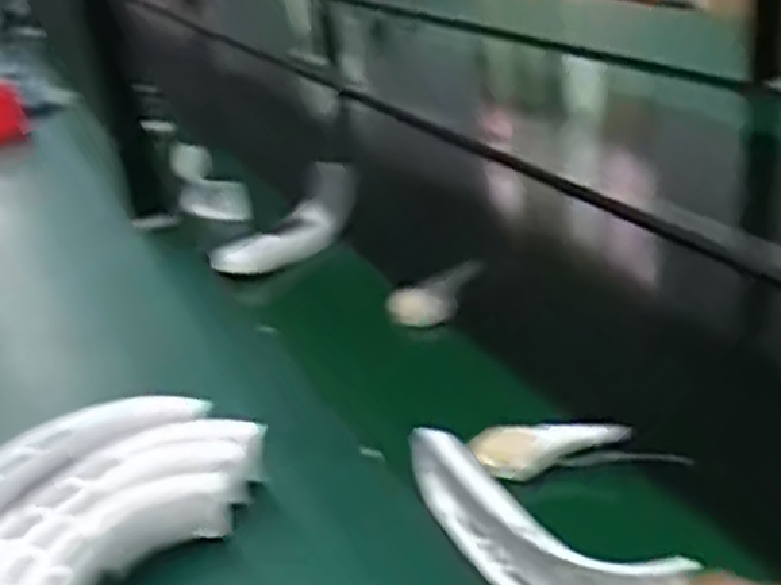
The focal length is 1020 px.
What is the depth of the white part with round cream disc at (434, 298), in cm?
87.8
